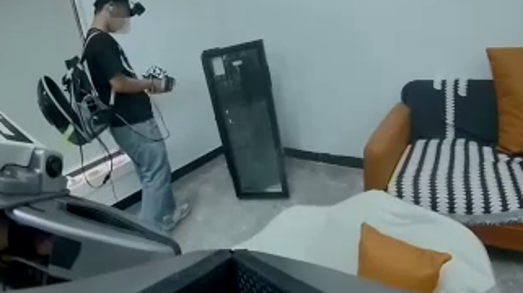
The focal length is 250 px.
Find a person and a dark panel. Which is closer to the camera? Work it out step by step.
Person: pixel (124, 114), depth ≈ 131.3 cm
Dark panel: pixel (246, 114), depth ≈ 153.1 cm
Compare the depths: 131.3 < 153.1
Closer: person
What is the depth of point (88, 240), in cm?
12.2
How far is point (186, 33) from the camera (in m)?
2.242
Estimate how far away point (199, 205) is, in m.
1.815
